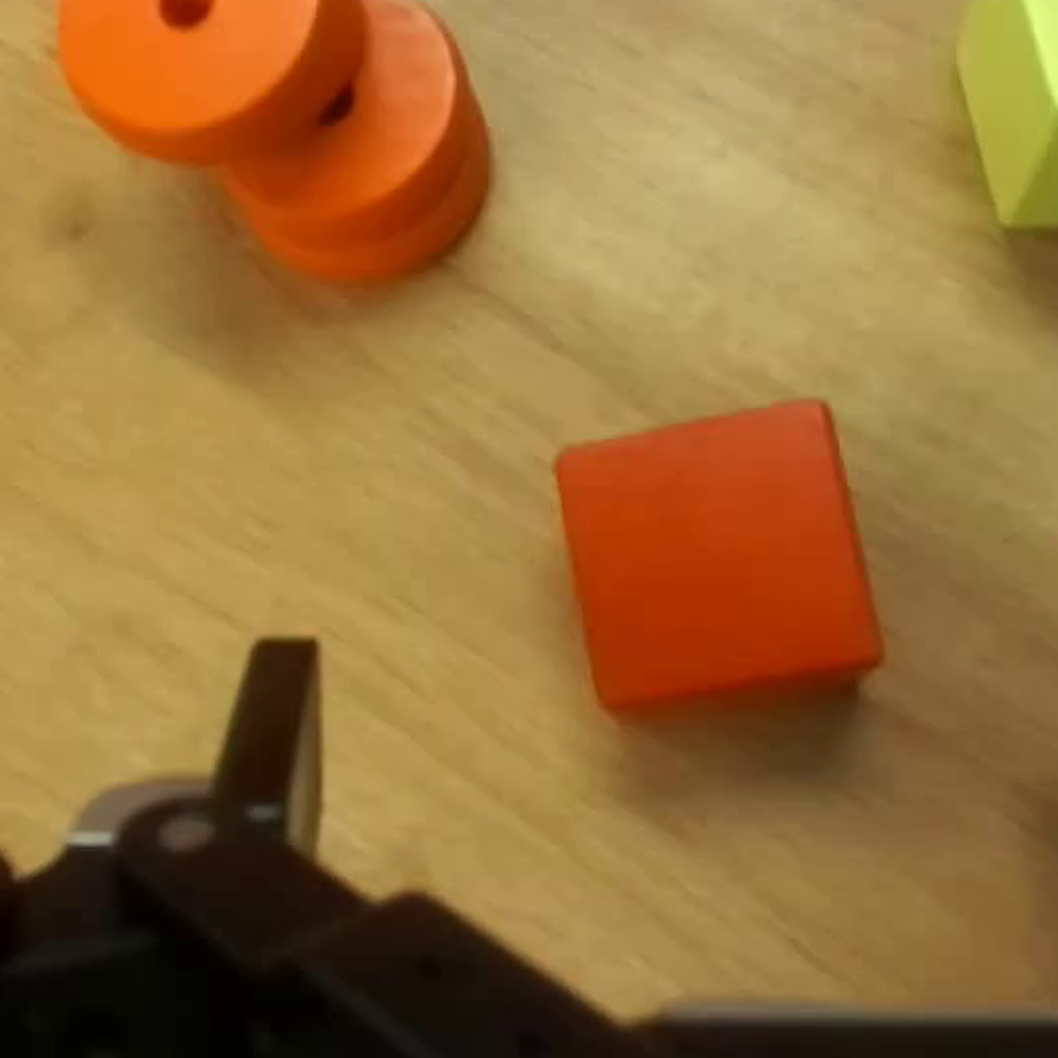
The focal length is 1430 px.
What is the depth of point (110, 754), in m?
0.205
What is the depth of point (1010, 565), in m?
0.186
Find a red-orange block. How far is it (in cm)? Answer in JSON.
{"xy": [707, 504], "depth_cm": 16.5}
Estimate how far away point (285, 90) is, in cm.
17.6
